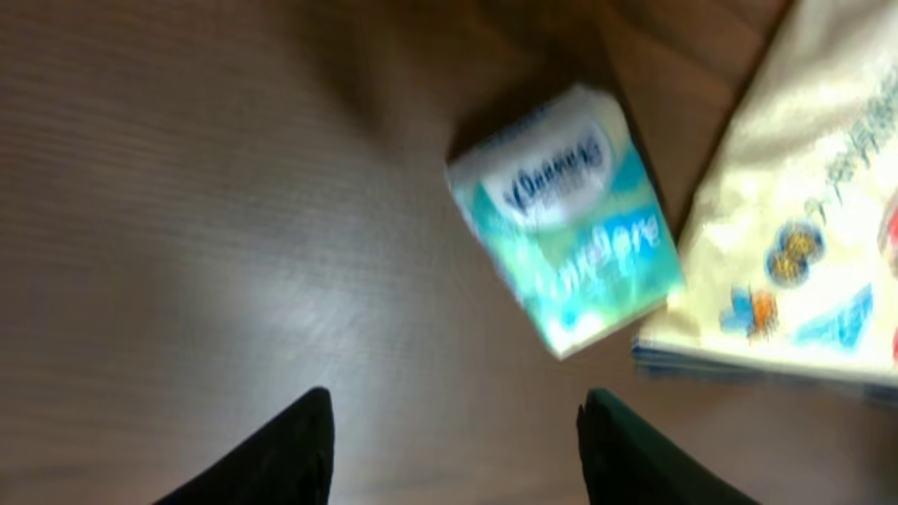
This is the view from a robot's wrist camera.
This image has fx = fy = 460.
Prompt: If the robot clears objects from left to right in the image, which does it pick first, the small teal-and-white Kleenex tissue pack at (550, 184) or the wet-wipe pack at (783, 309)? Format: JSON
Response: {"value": "the small teal-and-white Kleenex tissue pack"}

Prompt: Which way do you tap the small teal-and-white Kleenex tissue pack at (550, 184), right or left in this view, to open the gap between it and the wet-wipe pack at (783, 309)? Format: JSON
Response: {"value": "left"}

